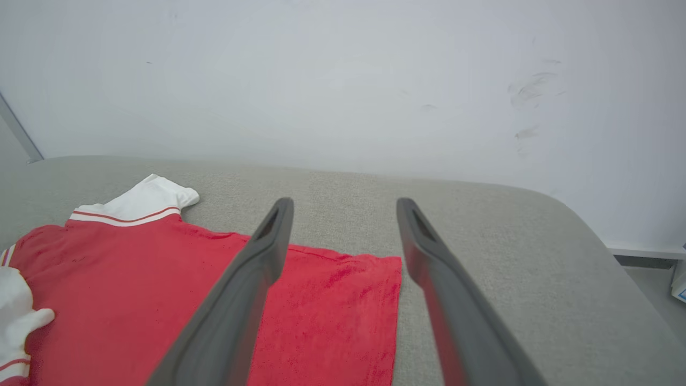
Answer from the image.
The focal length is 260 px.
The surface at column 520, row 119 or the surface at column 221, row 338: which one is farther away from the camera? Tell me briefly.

Looks like the surface at column 520, row 119.

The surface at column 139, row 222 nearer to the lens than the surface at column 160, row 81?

Yes.

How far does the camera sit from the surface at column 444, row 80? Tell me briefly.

About 0.519 metres from the camera.

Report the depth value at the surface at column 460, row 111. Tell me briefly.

About 0.545 metres from the camera.

